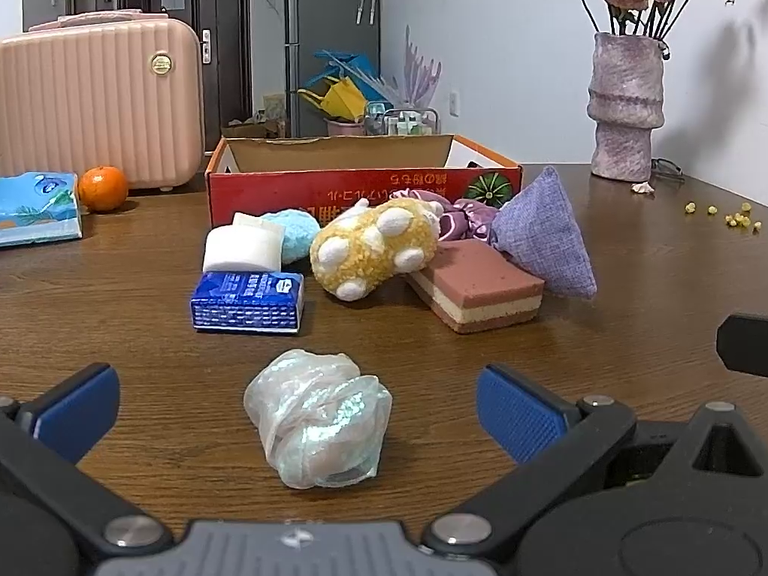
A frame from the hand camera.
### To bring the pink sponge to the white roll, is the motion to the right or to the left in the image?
left

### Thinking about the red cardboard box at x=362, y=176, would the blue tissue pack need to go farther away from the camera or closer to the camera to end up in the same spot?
farther

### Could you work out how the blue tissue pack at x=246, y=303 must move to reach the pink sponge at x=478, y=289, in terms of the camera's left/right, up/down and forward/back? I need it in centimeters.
16 cm right, 1 cm up, 0 cm back

